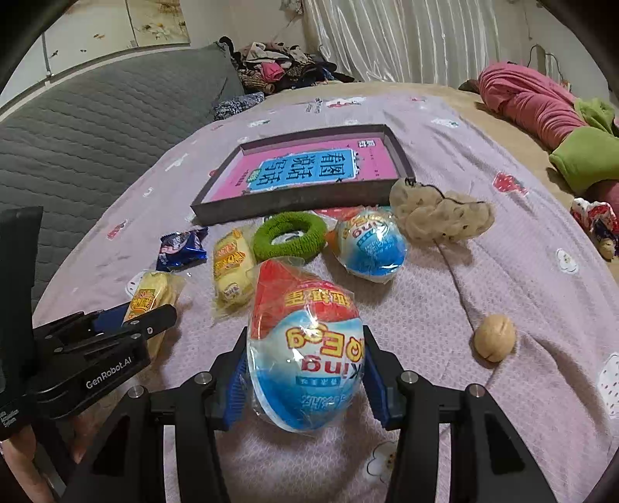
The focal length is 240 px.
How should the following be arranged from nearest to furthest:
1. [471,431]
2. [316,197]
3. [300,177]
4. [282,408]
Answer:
[471,431] < [282,408] < [316,197] < [300,177]

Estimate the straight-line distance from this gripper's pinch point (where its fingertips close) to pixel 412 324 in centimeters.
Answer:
7.8

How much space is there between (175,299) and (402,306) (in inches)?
7.43

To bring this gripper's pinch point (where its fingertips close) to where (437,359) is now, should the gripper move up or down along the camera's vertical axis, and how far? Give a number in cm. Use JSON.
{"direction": "down", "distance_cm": 2.3}

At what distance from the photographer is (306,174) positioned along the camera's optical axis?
344mm

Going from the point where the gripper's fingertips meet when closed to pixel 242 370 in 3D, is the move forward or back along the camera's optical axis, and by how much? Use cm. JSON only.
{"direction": "back", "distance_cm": 4.4}

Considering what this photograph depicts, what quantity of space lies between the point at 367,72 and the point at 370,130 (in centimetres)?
213.9

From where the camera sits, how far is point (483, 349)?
0.405 feet

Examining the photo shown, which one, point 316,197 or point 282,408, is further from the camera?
point 316,197

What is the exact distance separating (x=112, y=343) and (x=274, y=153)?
0.43 metres

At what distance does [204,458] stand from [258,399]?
0.04m

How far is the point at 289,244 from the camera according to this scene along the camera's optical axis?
21.2 centimetres

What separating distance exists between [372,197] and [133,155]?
85.7 cm

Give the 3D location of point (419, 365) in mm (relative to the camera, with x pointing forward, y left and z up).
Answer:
(134, -73, -62)

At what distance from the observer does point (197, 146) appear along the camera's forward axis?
0.61 metres

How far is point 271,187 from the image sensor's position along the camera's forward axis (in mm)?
341

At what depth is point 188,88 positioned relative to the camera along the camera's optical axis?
0.84 meters

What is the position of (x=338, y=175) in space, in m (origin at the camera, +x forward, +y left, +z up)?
(0.325, -0.045, 0.137)

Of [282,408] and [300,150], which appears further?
[300,150]

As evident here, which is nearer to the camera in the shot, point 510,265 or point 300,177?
point 510,265

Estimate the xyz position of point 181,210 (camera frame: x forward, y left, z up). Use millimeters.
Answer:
(360, 217, 104)

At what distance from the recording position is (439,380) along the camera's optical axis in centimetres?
12.4

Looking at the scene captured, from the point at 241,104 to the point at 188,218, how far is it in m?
1.09

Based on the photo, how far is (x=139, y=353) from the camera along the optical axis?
0.334 ft

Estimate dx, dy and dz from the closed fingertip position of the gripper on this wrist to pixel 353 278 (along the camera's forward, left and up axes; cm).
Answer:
(6.0, -3.6, 3.0)

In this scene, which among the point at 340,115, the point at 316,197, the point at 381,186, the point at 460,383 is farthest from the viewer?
the point at 340,115

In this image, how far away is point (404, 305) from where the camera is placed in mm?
165
